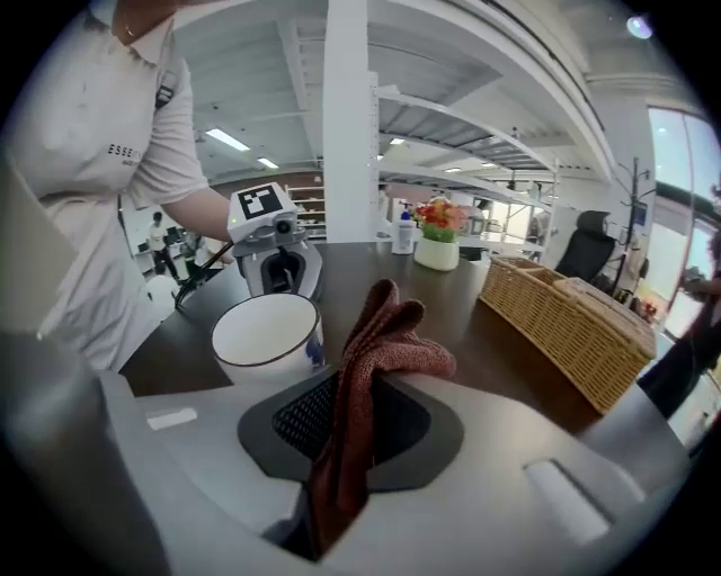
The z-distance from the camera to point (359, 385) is 0.084 meters.
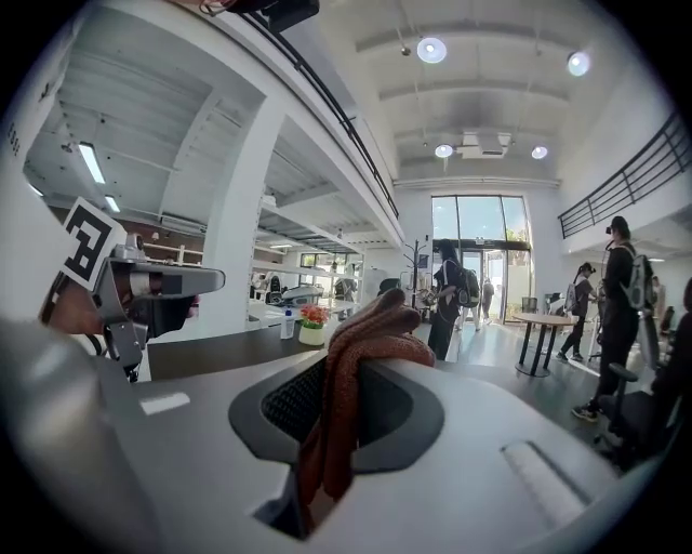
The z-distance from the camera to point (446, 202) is 4.516 meters.
